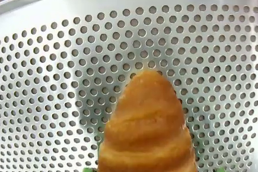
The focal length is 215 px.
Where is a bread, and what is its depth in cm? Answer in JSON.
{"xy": [147, 145], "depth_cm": 11.6}
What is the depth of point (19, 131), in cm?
14.9
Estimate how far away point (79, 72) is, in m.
0.138
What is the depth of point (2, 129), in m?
0.148
